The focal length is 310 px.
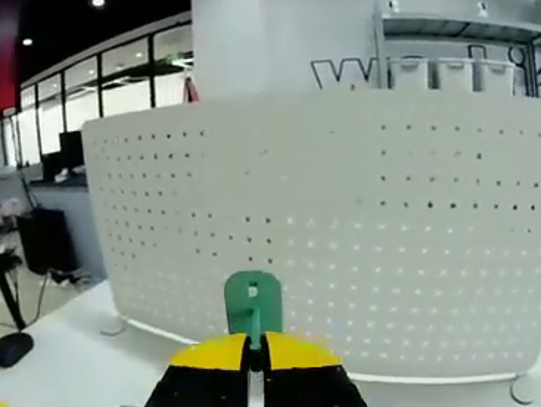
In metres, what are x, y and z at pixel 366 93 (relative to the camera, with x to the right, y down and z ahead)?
(0.096, -0.108, 0.287)

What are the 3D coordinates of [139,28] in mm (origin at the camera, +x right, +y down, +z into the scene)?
(-1748, -2343, 3448)

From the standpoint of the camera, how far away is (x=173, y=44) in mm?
3390

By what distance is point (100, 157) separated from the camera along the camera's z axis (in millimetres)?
434

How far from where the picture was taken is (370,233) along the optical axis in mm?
325

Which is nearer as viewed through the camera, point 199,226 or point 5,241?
point 199,226

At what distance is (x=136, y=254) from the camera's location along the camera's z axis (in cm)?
45.9

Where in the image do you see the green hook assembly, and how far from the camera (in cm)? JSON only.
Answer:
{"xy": [254, 300], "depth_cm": 13.2}

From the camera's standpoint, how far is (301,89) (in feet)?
8.648

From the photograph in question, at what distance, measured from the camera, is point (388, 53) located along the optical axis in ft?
7.457

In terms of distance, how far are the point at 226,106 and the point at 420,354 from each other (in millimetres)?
397

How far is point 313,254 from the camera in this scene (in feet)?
1.165

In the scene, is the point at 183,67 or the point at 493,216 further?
the point at 183,67

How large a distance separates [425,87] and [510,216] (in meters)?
1.961

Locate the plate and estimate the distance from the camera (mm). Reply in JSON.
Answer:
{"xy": [369, 223], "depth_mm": 323}

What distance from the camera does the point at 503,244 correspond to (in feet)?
0.900

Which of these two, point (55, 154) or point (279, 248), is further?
point (55, 154)

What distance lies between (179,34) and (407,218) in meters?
3.887

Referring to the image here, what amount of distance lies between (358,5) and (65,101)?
474.3 cm
